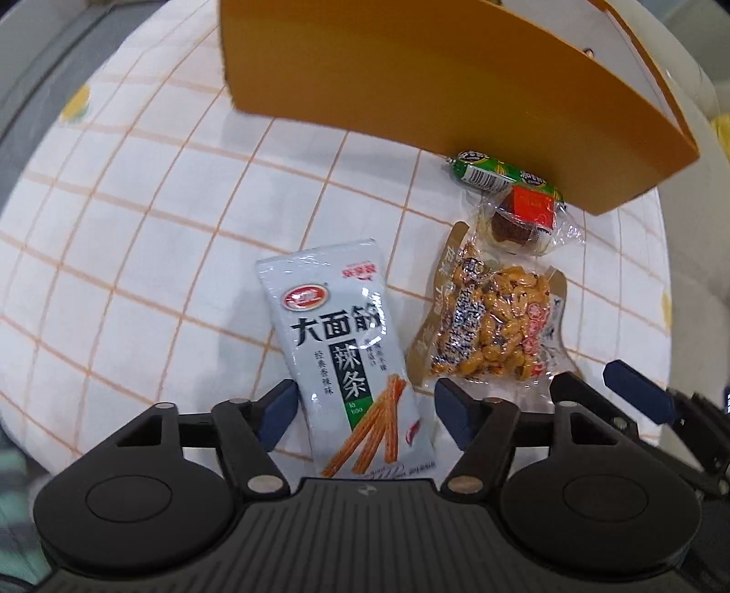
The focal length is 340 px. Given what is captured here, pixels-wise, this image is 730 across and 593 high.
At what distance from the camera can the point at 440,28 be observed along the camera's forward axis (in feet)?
0.366

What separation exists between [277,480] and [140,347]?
133 mm

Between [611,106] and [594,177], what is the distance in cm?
6.9

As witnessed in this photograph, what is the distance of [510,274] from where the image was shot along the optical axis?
0.178m

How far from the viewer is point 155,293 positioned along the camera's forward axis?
15.6 centimetres

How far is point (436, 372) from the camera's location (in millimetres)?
175

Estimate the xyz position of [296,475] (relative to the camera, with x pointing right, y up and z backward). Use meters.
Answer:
(-0.036, -0.087, -0.156)

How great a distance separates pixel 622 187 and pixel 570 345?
12.4cm

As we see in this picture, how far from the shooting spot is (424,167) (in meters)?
0.202

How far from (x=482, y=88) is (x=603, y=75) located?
0.067m

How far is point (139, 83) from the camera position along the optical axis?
0.172 metres

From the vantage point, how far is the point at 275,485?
0.202 feet

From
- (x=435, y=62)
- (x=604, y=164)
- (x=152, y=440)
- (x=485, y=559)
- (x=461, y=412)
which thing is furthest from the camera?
(x=604, y=164)

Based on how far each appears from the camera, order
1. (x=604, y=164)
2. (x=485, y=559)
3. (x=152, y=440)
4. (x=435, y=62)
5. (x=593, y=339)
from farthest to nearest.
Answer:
(x=593, y=339) > (x=604, y=164) > (x=435, y=62) > (x=152, y=440) > (x=485, y=559)

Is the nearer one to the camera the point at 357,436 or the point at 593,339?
the point at 357,436

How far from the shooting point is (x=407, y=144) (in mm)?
203

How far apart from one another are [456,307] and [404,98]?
11.8 centimetres

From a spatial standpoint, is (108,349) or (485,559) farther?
(108,349)

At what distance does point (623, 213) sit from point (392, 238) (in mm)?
235

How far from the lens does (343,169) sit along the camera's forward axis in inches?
7.52

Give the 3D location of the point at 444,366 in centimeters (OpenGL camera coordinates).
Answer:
(4.1, -3.2, -17.4)

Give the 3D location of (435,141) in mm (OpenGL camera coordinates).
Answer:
(43, 103, -194)

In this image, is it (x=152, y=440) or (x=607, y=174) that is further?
(x=607, y=174)
